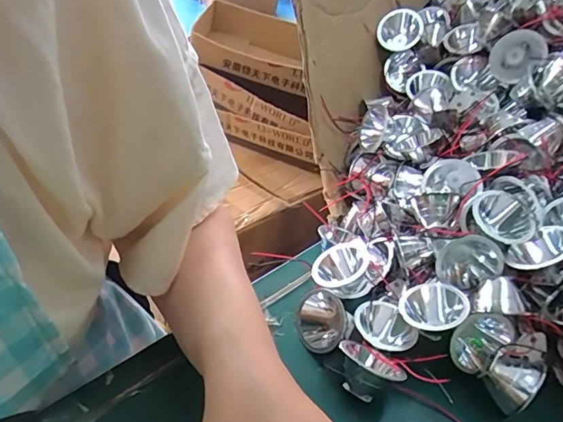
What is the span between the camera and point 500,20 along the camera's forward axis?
0.41 m

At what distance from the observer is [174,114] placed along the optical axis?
0.658 feet

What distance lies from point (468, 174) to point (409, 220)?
55 mm

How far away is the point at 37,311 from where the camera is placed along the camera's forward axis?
0.654 feet

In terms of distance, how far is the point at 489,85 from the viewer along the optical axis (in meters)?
0.43

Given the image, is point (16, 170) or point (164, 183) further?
point (164, 183)

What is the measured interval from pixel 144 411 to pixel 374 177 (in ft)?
0.92

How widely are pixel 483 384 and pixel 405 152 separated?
20.8cm

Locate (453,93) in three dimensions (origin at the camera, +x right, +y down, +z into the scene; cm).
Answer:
(15.7, -10.8, 43.2)

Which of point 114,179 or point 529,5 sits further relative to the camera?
point 529,5

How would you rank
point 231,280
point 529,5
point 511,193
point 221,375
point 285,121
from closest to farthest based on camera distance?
1. point 221,375
2. point 231,280
3. point 511,193
4. point 529,5
5. point 285,121

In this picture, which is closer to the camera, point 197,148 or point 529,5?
point 197,148

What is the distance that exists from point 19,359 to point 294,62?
2.722 ft

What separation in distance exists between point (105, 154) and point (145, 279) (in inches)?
3.14

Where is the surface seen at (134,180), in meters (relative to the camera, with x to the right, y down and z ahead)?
(-0.073, -0.015, 0.221)

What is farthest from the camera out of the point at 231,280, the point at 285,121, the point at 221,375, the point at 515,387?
the point at 285,121

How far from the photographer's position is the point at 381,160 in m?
0.44

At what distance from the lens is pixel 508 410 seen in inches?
11.18

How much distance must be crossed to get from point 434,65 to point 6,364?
0.45m

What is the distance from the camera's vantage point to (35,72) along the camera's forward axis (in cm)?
15.9

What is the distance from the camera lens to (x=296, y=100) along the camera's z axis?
2.994 ft

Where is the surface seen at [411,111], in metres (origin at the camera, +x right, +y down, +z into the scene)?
(0.123, -0.094, 0.443)

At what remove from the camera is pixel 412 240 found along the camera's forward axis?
0.34 metres
